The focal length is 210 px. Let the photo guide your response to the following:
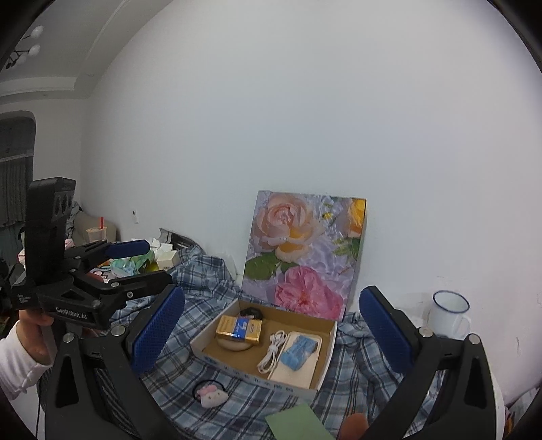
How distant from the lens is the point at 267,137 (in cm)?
57.4

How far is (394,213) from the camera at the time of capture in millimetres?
453

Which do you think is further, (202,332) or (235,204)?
(235,204)

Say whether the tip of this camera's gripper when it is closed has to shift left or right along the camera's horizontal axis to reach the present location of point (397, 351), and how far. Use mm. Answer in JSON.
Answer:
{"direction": "right", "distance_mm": 52}

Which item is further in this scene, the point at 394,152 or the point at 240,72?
the point at 240,72

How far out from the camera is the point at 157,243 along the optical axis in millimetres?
677

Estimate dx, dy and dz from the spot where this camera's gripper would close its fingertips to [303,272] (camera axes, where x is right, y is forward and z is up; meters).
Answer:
(0.079, 0.366, -0.075)

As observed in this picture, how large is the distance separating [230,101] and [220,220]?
41.9cm

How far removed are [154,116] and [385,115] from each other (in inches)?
38.99

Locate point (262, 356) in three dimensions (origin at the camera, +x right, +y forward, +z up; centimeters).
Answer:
(-1.5, 34.4, -25.0)

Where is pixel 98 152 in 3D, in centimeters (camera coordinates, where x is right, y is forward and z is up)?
(-152.4, 128.0, 65.9)

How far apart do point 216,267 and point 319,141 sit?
47.5 centimetres

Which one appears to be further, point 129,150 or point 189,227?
point 129,150

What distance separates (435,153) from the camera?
37.2cm

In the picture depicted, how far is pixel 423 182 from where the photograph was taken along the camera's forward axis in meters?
0.402

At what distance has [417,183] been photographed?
1.350 ft

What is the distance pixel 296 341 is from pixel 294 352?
31mm

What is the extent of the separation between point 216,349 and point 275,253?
0.284 meters

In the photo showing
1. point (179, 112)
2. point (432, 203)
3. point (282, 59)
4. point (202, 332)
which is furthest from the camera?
point (179, 112)

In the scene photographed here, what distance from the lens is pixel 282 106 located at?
0.534 meters

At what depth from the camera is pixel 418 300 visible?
1.453 ft

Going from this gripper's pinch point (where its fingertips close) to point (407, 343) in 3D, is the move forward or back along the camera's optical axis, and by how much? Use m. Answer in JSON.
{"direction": "back", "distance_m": 0.071}

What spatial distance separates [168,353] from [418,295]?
624mm

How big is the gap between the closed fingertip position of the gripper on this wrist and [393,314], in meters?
0.076

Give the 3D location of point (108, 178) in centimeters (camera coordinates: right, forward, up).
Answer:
(-120.7, 117.7, 35.8)

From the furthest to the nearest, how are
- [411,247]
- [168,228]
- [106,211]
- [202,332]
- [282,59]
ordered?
[106,211] > [168,228] > [282,59] > [411,247] > [202,332]

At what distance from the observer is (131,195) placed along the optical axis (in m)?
1.007
